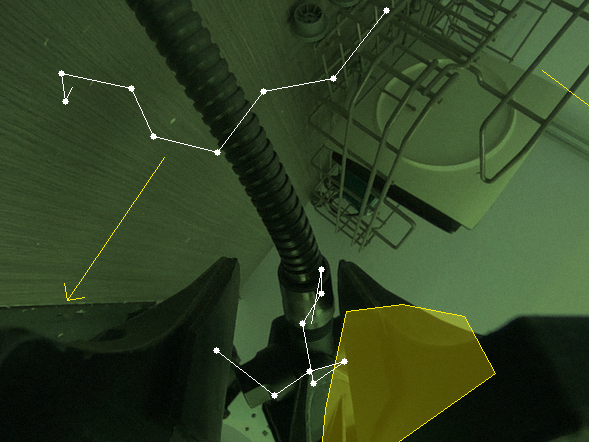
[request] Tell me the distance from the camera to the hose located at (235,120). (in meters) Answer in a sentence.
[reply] From where the picture was taken, the hose located at (235,120) is about 0.100 m away.
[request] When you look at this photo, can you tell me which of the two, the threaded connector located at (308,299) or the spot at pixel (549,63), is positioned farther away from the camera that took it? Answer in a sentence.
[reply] When the threaded connector located at (308,299) and the spot at pixel (549,63) are compared by camera distance, the farther is the spot at pixel (549,63).
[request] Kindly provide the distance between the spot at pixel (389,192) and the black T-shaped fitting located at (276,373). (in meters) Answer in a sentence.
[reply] The direct distance between the spot at pixel (389,192) and the black T-shaped fitting located at (276,373) works out to 0.344 m.
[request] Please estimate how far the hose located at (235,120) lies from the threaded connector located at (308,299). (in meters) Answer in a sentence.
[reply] Between the hose located at (235,120) and the threaded connector located at (308,299), the distance is 0.069 m.
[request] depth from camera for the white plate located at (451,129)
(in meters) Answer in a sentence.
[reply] In camera coordinates, the white plate located at (451,129) has a depth of 0.420 m.
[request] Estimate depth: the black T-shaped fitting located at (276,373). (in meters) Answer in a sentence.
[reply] The black T-shaped fitting located at (276,373) has a depth from the camera of 0.170 m.
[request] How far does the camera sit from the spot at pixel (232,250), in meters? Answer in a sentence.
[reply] In camera coordinates, the spot at pixel (232,250) has a depth of 0.590 m.
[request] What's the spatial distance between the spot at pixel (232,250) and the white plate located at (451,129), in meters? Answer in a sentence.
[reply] The straight-line distance between the spot at pixel (232,250) and the white plate located at (451,129) is 0.366 m.
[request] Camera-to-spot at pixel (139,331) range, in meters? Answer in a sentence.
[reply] Looking through the camera, the spot at pixel (139,331) is about 0.075 m away.
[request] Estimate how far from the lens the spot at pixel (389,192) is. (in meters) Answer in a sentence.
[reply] Relative to the camera, the spot at pixel (389,192) sits at a depth of 0.469 m.
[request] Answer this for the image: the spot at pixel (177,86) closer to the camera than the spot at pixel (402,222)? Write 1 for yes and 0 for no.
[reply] 1
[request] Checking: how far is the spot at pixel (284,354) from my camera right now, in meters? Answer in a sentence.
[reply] The spot at pixel (284,354) sits 0.172 m from the camera.
